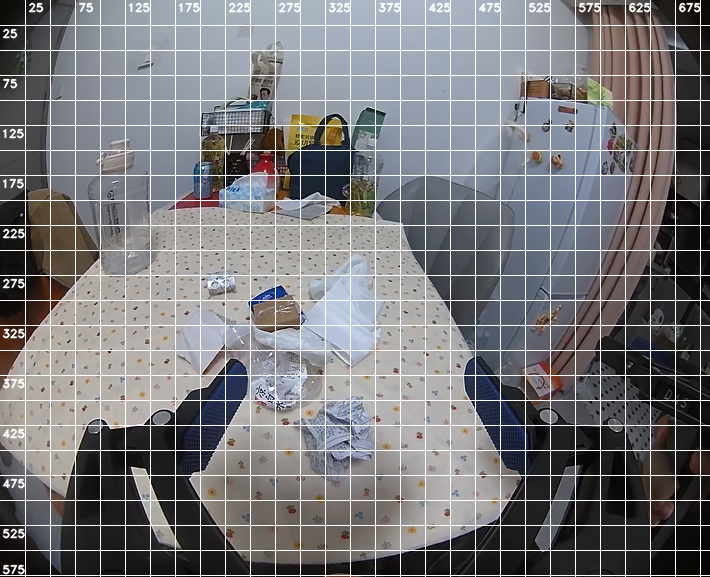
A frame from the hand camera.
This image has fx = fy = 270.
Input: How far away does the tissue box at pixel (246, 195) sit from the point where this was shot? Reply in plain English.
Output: Relative to the camera, the tissue box at pixel (246, 195) sits at a depth of 64 cm.
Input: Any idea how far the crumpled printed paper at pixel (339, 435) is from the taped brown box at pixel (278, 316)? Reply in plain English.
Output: The vector from the crumpled printed paper at pixel (339, 435) to the taped brown box at pixel (278, 316) has a length of 15 cm.
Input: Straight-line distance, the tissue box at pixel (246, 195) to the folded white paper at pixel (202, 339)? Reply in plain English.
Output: The tissue box at pixel (246, 195) and the folded white paper at pixel (202, 339) sit about 50 cm from each other.
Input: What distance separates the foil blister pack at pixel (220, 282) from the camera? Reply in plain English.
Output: The picture puts the foil blister pack at pixel (220, 282) at a depth of 36 cm.
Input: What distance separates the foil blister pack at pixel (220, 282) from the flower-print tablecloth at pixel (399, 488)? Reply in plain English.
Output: Measured point to point, the foil blister pack at pixel (220, 282) and the flower-print tablecloth at pixel (399, 488) are 34 cm apart.
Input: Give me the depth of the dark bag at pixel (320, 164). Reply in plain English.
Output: The distance between the lens and the dark bag at pixel (320, 164) is 76 cm.
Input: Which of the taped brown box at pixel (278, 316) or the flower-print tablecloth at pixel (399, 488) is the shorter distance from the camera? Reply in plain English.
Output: Between the taped brown box at pixel (278, 316) and the flower-print tablecloth at pixel (399, 488), the lens is nearest to the flower-print tablecloth.
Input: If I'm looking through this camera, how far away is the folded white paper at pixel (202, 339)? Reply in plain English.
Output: From the viewpoint of this photo, the folded white paper at pixel (202, 339) is 25 cm away.
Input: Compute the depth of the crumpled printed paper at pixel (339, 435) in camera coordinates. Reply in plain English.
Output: The distance between the lens and the crumpled printed paper at pixel (339, 435) is 17 cm.
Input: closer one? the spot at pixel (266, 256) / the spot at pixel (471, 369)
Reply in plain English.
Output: The nearer to the camera, of the spot at pixel (266, 256) and the spot at pixel (471, 369), is the spot at pixel (471, 369).
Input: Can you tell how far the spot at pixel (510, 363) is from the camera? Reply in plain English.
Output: Looking through the camera, the spot at pixel (510, 363) is about 102 cm away.
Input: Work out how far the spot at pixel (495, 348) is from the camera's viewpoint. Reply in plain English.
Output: The camera sees the spot at pixel (495, 348) at a depth of 125 cm.
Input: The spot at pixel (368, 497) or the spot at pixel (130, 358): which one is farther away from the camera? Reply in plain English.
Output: Measured from the camera, the farther of the spot at pixel (368, 497) and the spot at pixel (130, 358) is the spot at pixel (130, 358).
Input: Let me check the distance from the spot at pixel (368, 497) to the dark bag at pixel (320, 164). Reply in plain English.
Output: Between the spot at pixel (368, 497) and the dark bag at pixel (320, 164), the distance is 80 cm.
